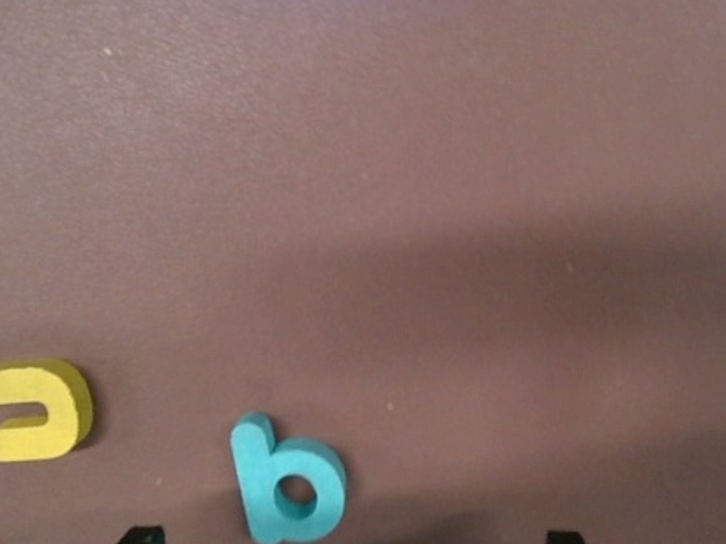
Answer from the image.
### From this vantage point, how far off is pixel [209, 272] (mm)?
Looks like 163 mm.

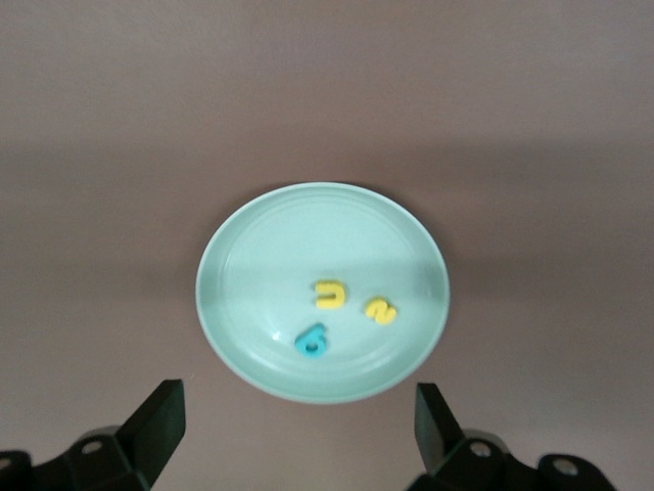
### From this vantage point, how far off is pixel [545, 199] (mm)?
Looks like 303 mm.

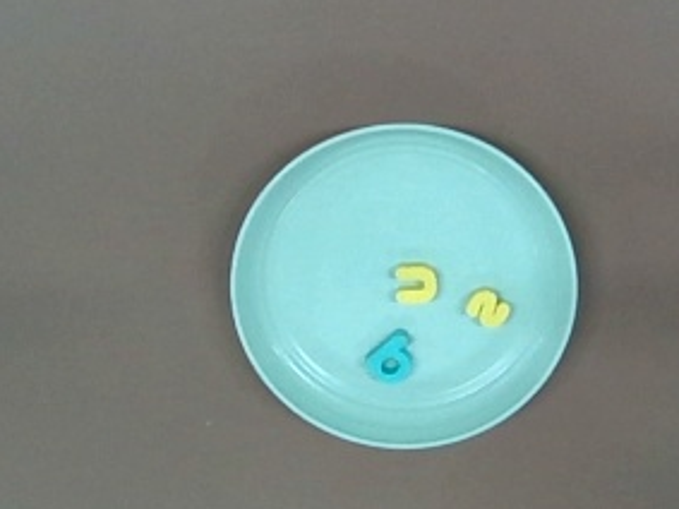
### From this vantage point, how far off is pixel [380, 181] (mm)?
Looks like 535 mm.

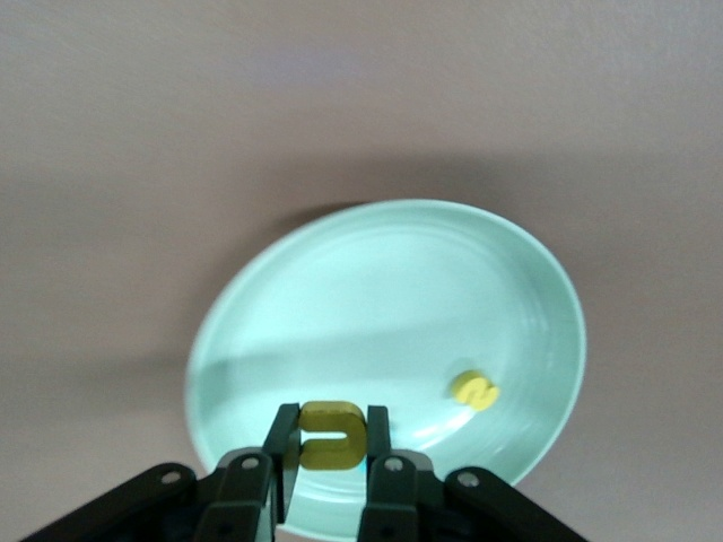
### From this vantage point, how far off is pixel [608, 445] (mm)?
Looks like 293 mm.

